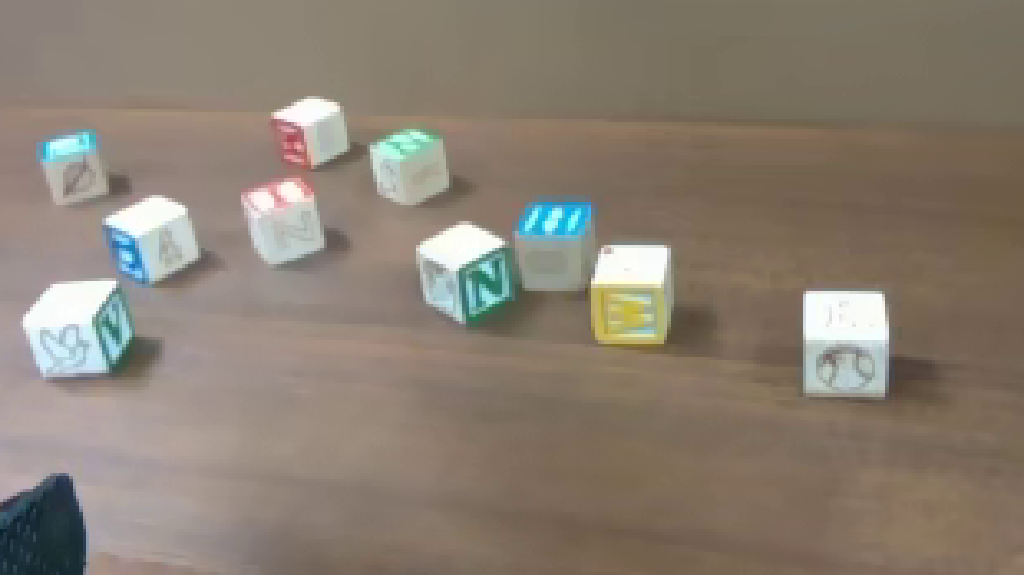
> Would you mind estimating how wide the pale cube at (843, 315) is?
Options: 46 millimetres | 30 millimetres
30 millimetres
